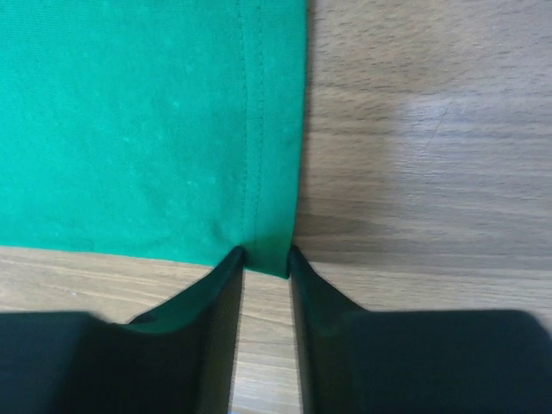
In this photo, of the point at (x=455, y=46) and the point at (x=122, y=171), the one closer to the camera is the point at (x=455, y=46).
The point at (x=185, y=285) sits 18.6 cm from the camera.
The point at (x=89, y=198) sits 15.7 cm from the camera.
